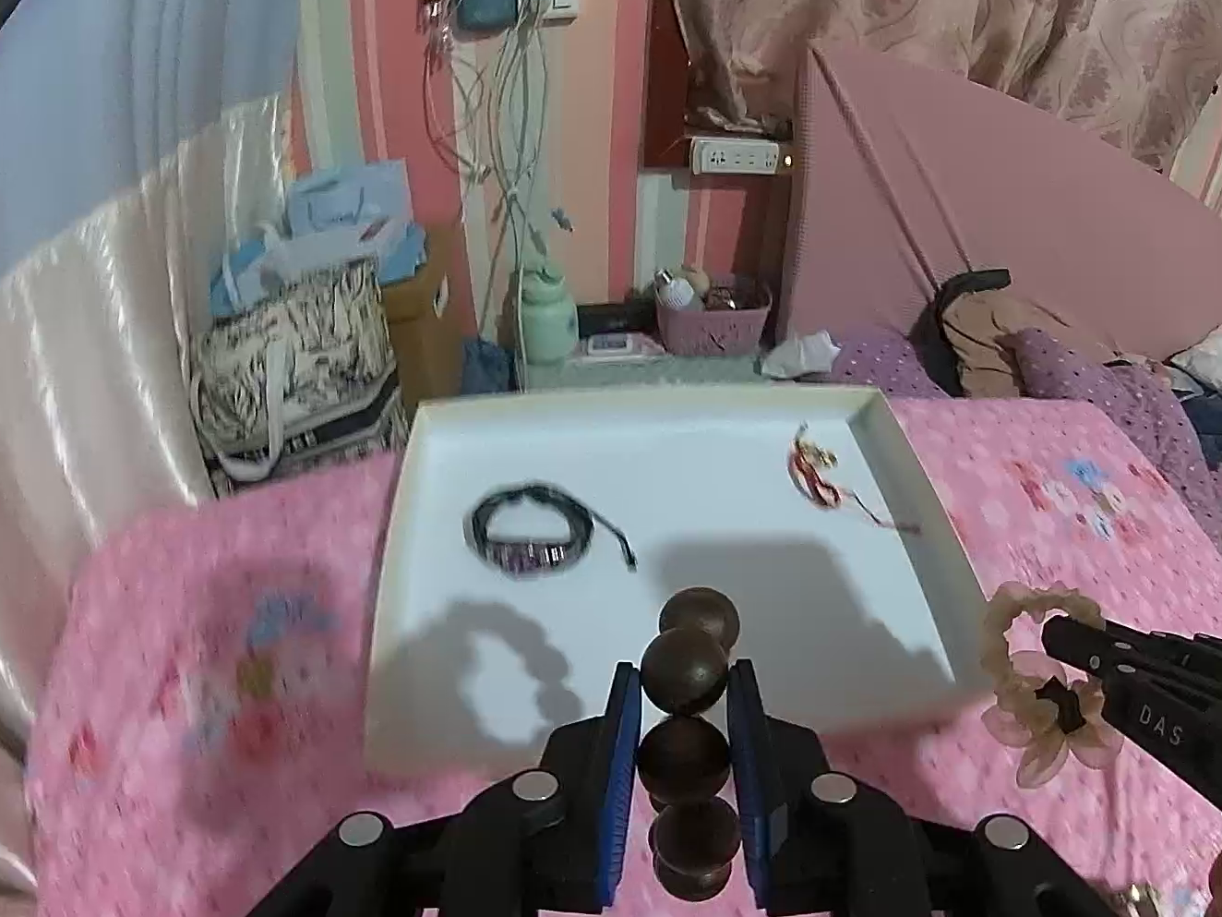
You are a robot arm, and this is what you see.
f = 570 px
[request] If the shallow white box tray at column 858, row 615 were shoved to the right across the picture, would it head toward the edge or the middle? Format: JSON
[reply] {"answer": "the edge"}
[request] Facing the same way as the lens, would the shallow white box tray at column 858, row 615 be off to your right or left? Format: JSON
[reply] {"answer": "right"}
